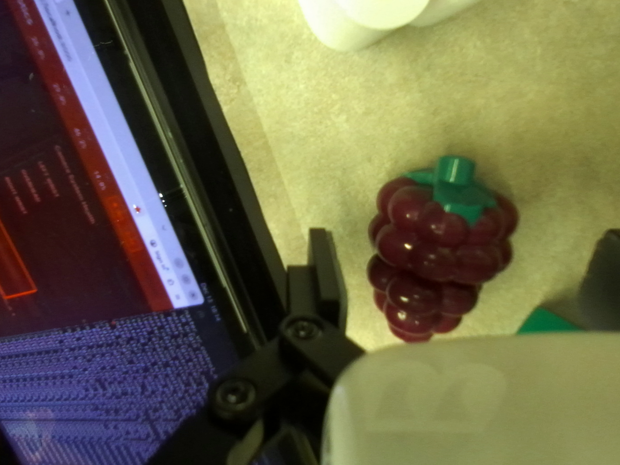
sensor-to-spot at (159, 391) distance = 8 in
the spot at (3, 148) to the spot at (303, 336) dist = 6 in
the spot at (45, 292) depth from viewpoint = 8 in
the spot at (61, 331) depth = 8 in
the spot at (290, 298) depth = 5 in
